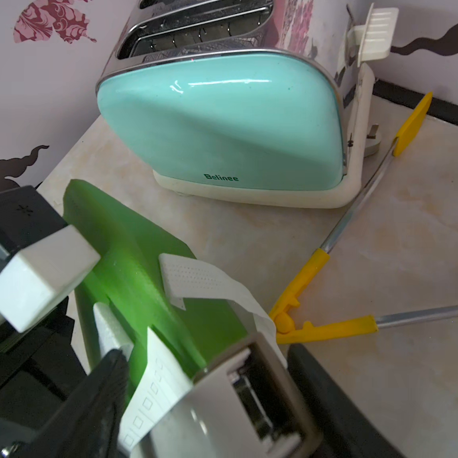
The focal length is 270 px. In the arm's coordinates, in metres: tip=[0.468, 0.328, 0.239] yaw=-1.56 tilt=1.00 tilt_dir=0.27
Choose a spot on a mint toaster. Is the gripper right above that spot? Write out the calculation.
Mint toaster: pixel (235, 60)
Going straight down, the gripper lands at: (287, 363)
Error right in the picture ~ 0.013 m (measured in the arm's xy plane; from this camera angle, the point appears left of the landing spot)
Error up in the picture ~ 0.176 m
Picture right, in the arm's axes = (cos(yaw), sin(yaw)) = (cos(-1.56), sin(-1.56)) = (0.011, -1.000)
Picture up, in the arm's axes = (-sin(yaw), cos(yaw)) = (1.000, 0.011)
Move = error right * picture right + error up * picture up = 0.013 * (0.011, -1.000) + 0.176 * (1.000, 0.011) = (0.176, -0.011) m
New position = tip + move = (0.468, 0.328) + (0.176, -0.011) = (0.644, 0.317) m
Distance to move = sqrt(0.176**2 + (-0.011)**2) = 0.176 m
Lined up (within 0.02 m)? 0.176 >= 0.02, so no
